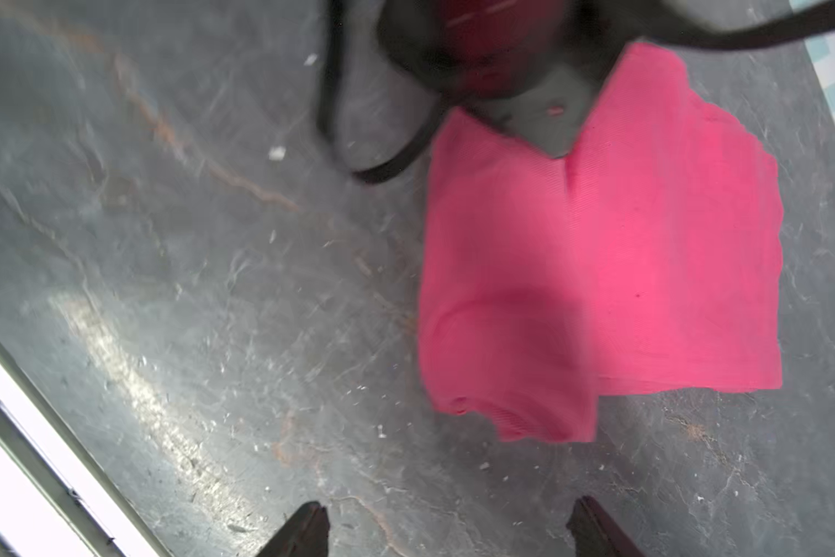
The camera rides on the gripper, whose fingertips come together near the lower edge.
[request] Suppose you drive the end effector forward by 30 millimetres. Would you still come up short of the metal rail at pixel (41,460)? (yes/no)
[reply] Yes
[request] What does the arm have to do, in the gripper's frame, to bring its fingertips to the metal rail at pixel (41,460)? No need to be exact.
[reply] Left 19 centimetres, down 4 centimetres, forward 7 centimetres
